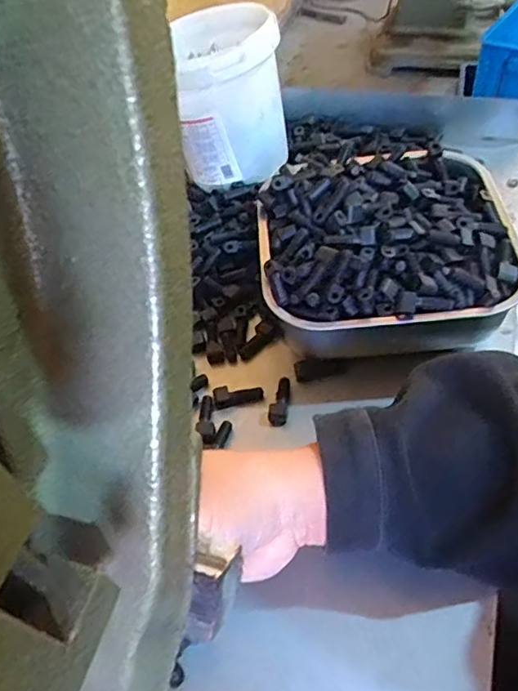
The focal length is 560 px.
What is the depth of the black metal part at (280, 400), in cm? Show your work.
Edge pixels: (284, 377), (275, 427)
Physical size ≈ 3.6 cm
Size in the image = √((284 - 275)² + (427 - 377)²) = 51 px
Depth = focal length × physical size / size in the image = 560 × 3.6 / 51 = 39.5 cm
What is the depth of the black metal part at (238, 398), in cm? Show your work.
Edge pixels: (213, 399), (263, 391)
Physical size ≈ 3.7 cm
Size in the image = √((263 - 213)² + (399 - 391)²) = 51 px
Depth = focal length × physical size / size in the image = 560 × 3.7 / 51 = 40.6 cm
